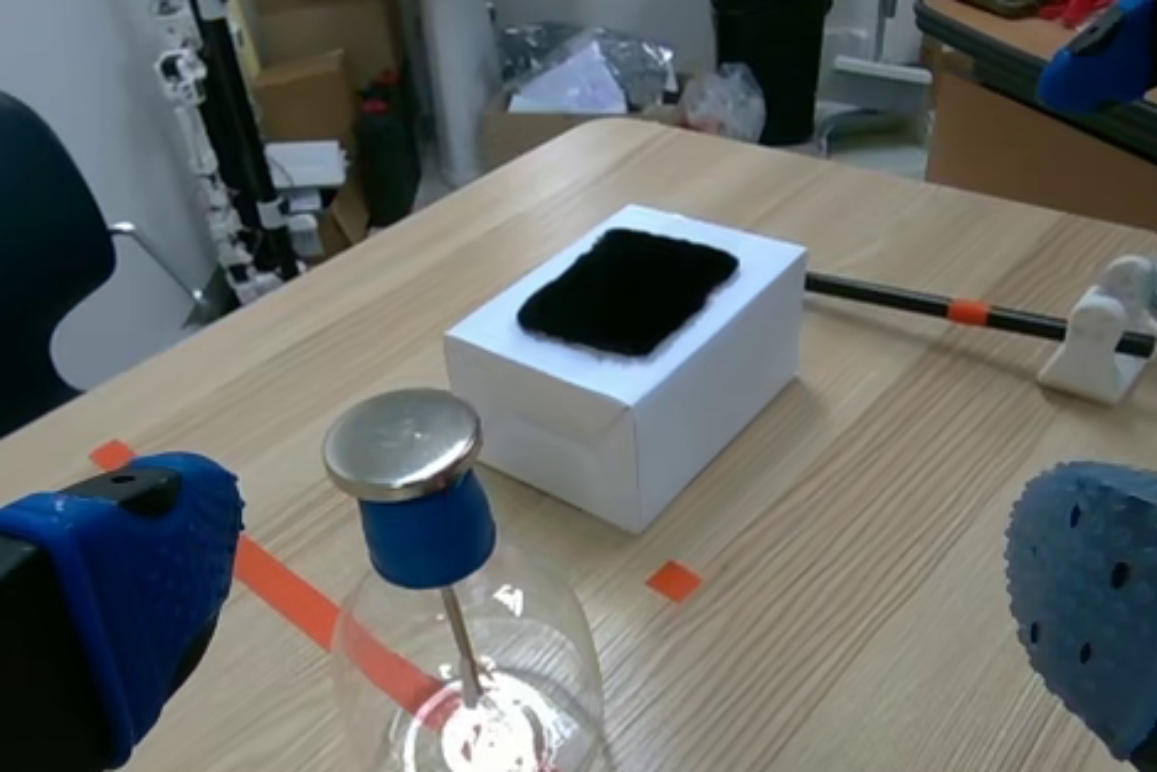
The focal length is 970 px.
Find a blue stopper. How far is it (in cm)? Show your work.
Location: (432, 541)
Edge pixels: (372, 552), (491, 519)
Span in pixels = √((491 − 372)² + (552 − 519)²) = 123 px
True span ≈ 3.7 cm
Depth = focal length × true span / span in pixels = 970 × 3.7 / 123 = 29.2 cm
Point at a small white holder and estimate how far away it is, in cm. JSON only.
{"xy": [1084, 368], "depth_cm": 48.3}
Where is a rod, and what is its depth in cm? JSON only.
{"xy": [963, 312], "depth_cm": 52.1}
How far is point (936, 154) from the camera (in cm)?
106.4
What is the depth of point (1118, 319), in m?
0.455
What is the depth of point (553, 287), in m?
0.464
